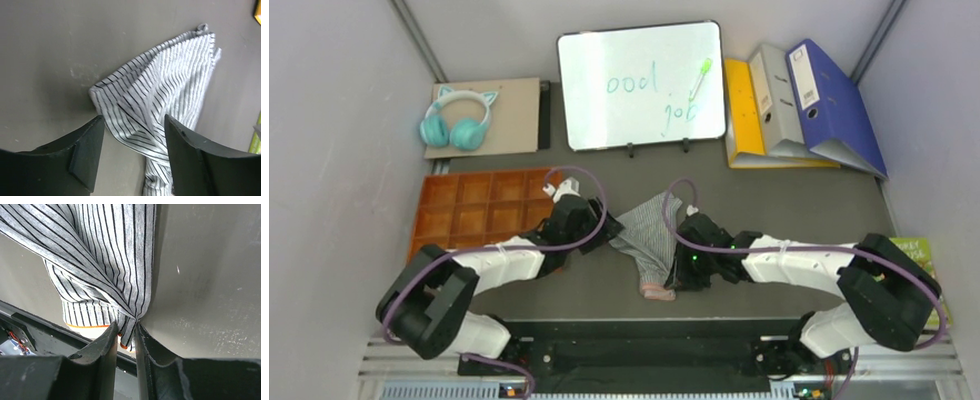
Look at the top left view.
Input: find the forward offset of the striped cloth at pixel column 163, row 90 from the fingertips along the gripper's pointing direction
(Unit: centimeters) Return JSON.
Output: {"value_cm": 4.8}
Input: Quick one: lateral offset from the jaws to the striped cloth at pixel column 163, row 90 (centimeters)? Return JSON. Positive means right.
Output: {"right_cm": 3.5}
